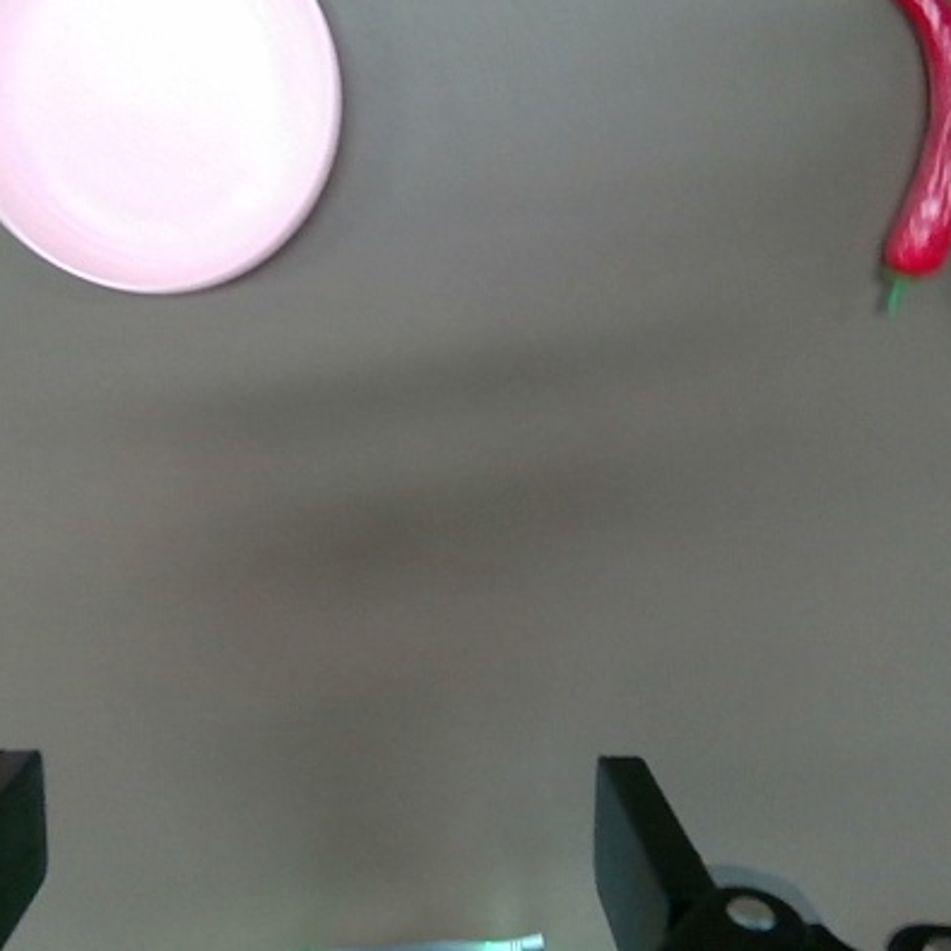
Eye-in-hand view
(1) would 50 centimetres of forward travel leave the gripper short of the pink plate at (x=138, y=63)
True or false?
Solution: False.
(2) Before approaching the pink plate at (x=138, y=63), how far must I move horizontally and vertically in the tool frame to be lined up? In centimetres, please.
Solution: Shift 11.6 centimetres left and 21.8 centimetres up.
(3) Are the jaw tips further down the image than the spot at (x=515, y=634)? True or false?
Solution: True.
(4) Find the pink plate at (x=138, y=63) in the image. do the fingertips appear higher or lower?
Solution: The fingertips are lower in the image.
